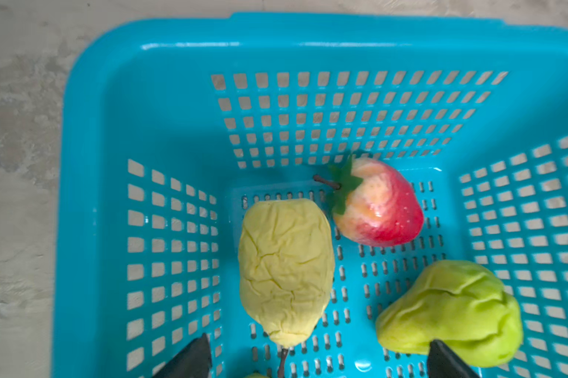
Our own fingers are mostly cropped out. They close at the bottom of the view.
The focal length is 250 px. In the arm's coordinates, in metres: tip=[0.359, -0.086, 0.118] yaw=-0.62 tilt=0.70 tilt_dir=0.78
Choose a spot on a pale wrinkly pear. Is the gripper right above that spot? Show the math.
Pale wrinkly pear: at (286, 267)
Where the gripper would land: (303, 328)
Gap right in the image ≈ -0.010 m
Gap up in the image ≈ 0.032 m
Image right, in the arm's axes = (cos(yaw), sin(yaw)) = (cos(-0.62), sin(-0.62)) = (0.814, -0.581)
Image up, in the arm's axes = (-sin(yaw), cos(yaw)) = (0.581, 0.814)
Move = gap right · image right + gap up · image up = -0.010 · (0.814, -0.581) + 0.032 · (0.581, 0.814) = (0.010, 0.032) m
New position = tip + move = (0.359, -0.086) + (0.010, 0.032) = (0.369, -0.054) m
Distance to move = √(0.010² + 0.032²) = 0.034 m
Lined up (within 0.02 m)? 0.034 ≥ 0.02, so no
